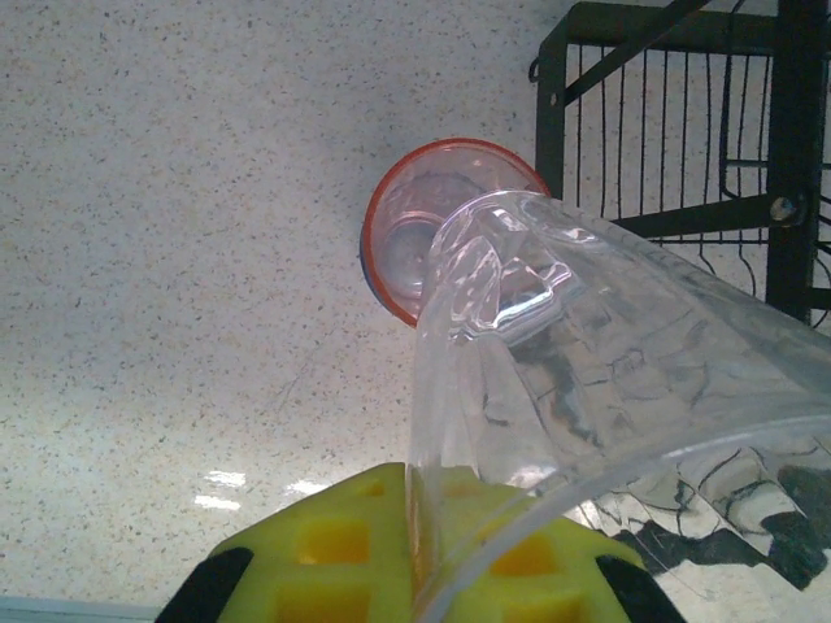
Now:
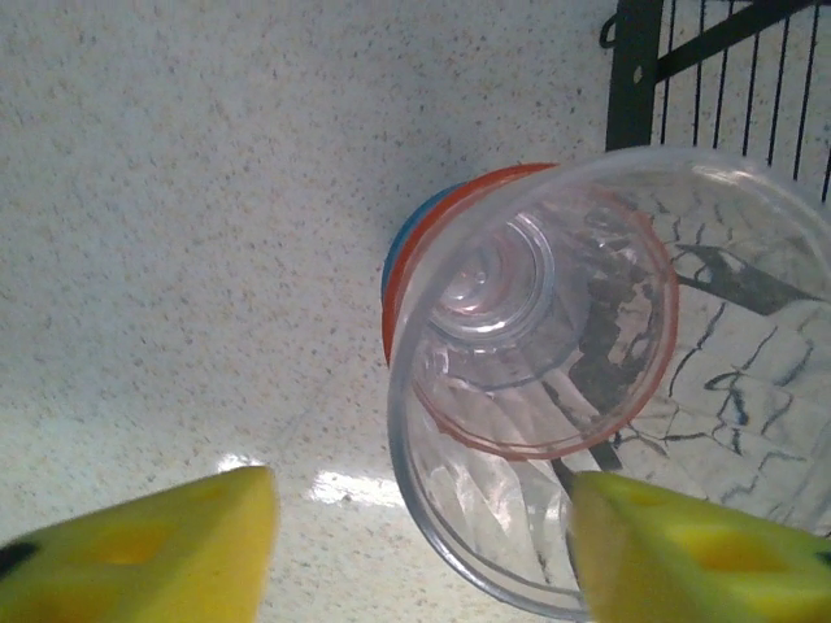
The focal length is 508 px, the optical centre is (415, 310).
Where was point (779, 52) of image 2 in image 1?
[663, 87]
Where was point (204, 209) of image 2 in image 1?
[214, 207]
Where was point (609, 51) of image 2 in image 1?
[535, 84]
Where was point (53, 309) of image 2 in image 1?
[82, 291]
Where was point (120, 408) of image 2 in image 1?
[136, 376]
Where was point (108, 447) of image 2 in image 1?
[125, 411]
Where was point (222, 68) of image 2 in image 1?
[231, 95]
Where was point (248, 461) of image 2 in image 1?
[247, 422]
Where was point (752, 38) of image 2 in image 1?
[644, 76]
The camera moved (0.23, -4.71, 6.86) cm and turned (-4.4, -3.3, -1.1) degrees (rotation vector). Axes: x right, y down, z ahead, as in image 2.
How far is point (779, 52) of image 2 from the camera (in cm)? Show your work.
In image 1: (663, 87)
Lens distortion: small
Corrected for the turn = (663, 87) rotated by (4.4, 3.3, 1.1) degrees = (716, 36)
Shift in x = 716 - 779 = -63 px
Pixels from centre = 716 - 415 = 301 px
Depth = (focal length × move right - pixels from centre × move ahead) / shift = (508 × 0.23 - 301 × 6.86) / (-63) = (116.84 - 2064.86) / (-63) = -1948.02 / (-63) = 30.9 cm
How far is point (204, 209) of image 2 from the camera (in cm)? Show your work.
In image 1: (214, 207)
Lens distortion: small
Corrected for the turn = (214, 207) rotated by (4.4, 3.3, 1.1) degrees = (246, 165)
Shift in y = 165 - 209 = -44 px
Pixels from centre = 165 - 310 = -145 px
Depth = (focal length × move down - pixels from centre × move ahead) / shift = (508 × (-4.71) - (-145) × 6.86) / (-44) = (-2392.68 - (-994.7)) / (-44) = -1397.98 / (-44) = 31.8 cm
